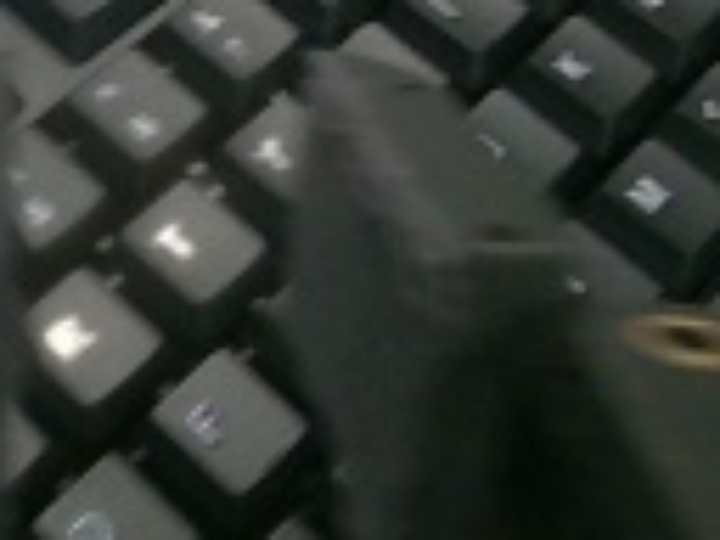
point-to-point distance the surface at column 413, row 317–the surface at column 87, row 120: 8.2 centimetres
distance from the surface at column 576, row 210 to the surface at column 469, row 267: 9.2 centimetres
depth to the surface at column 542, row 396: 8.8 centimetres
the surface at column 413, row 317 distance to camera: 8.7 centimetres
the surface at column 199, row 137 camera depth: 16.0 centimetres
the surface at column 711, row 188 distance from viewpoint: 17.6 centimetres
depth gap the surface at column 576, row 210 vs the surface at column 469, row 267: 8.9 centimetres
